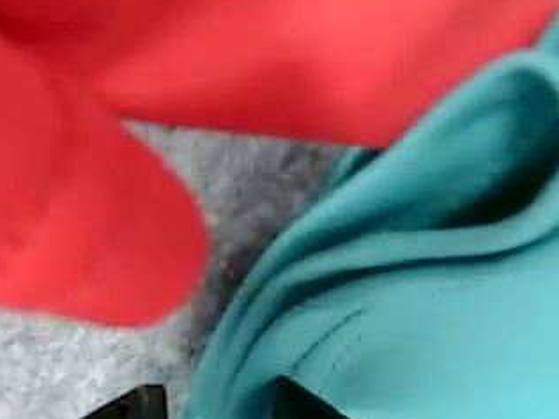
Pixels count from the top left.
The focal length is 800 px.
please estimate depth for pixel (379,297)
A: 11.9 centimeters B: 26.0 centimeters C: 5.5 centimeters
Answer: A
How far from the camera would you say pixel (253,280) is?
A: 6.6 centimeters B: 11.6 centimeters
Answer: B
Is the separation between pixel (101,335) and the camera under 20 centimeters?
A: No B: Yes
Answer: B
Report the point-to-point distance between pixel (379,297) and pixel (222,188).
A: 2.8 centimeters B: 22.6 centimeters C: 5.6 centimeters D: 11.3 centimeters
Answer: A
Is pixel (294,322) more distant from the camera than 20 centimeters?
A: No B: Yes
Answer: A
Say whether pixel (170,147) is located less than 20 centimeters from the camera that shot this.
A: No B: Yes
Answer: B
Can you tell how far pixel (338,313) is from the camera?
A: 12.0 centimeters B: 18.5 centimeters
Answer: A
